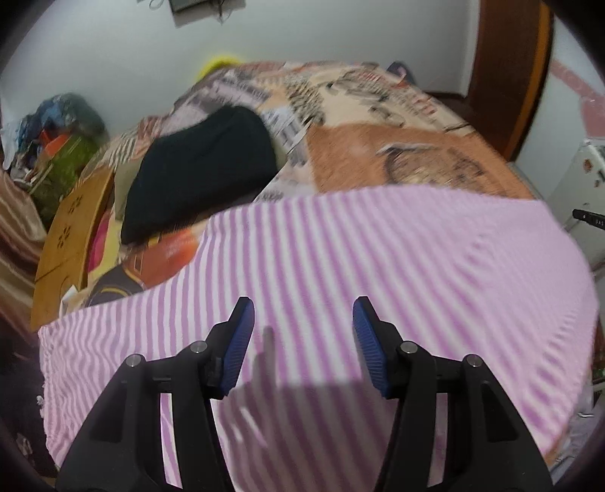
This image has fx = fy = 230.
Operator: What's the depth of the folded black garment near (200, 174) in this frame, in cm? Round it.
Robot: 28
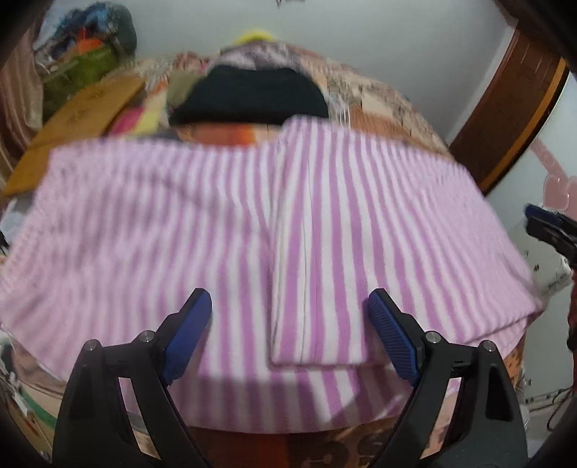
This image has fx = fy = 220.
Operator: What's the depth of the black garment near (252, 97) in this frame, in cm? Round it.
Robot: 30
